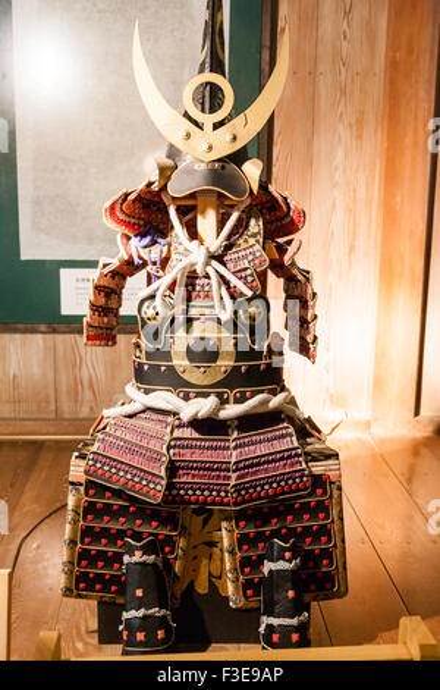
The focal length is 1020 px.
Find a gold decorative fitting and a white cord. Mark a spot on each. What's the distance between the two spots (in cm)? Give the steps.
Gold decorative fitting: at (198, 134), depth ≈ 228.8 cm
White cord: at (201, 405), depth ≈ 225.0 cm
Offset in the image plane ≈ 60.7 cm
Depth offset = 228.8 - 225.0 = 3.8 cm
Total distance = √(offset in the image plane² + depth offset²) = √(60.7² + 3.8²) = 60.8 cm
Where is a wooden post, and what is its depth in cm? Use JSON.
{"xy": [207, 218], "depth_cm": 235.4}
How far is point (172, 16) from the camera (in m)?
3.52
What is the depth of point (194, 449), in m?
2.25
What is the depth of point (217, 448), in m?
2.26
